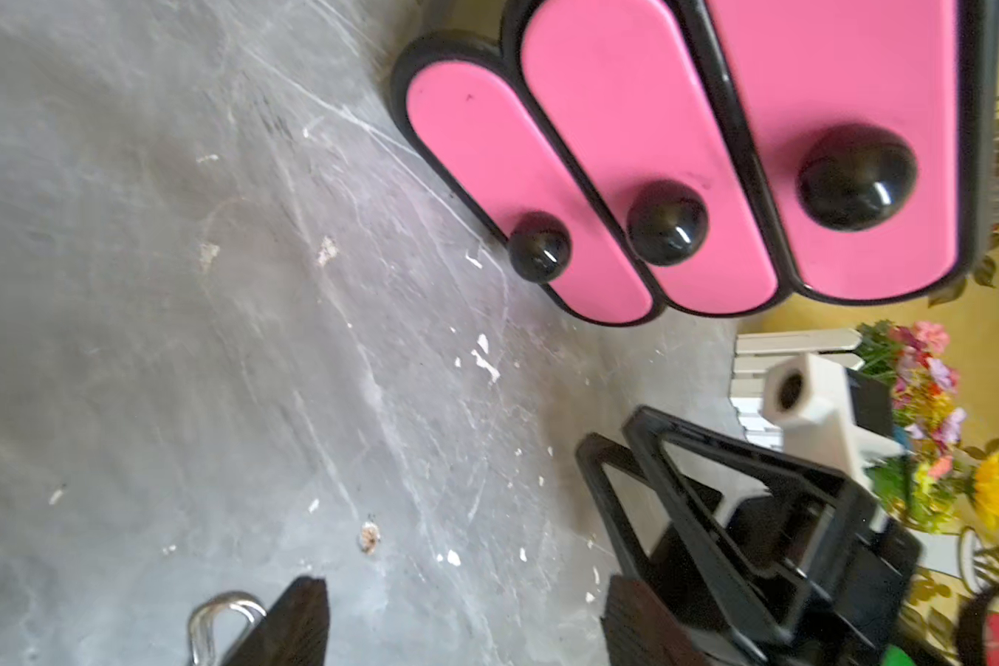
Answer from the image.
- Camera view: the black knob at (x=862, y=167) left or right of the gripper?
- Looks like right.
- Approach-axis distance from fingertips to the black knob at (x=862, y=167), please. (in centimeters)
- It's 8.9 cm.
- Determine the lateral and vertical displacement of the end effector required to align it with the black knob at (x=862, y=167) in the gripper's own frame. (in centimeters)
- It's 12.0 cm right and 6.1 cm up in the gripper's frame.
